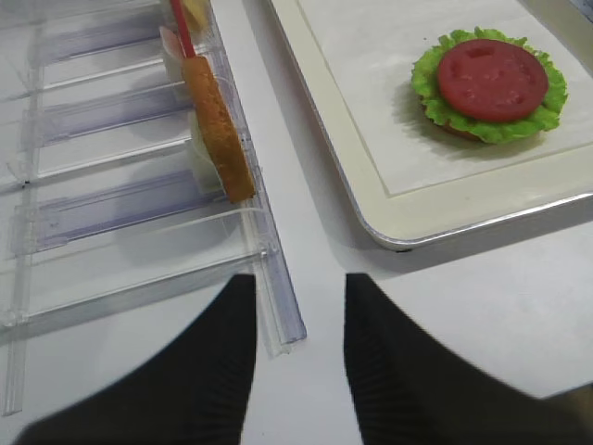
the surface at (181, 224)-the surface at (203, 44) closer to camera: The surface at (181, 224).
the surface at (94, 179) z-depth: 39.2 cm.
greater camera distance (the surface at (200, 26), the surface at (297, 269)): The surface at (200, 26).
